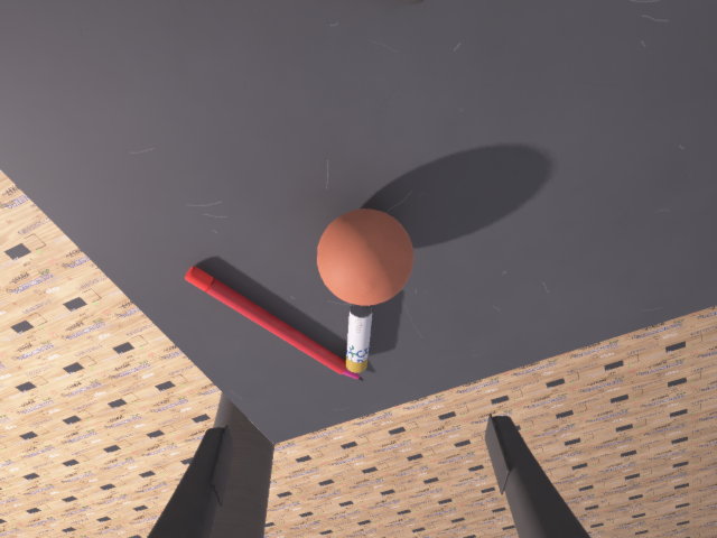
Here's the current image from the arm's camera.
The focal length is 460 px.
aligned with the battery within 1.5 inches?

No.

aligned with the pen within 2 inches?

No.

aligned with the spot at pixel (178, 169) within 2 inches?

No.

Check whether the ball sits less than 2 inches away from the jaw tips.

No.

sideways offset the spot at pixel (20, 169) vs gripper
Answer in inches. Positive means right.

-6.5

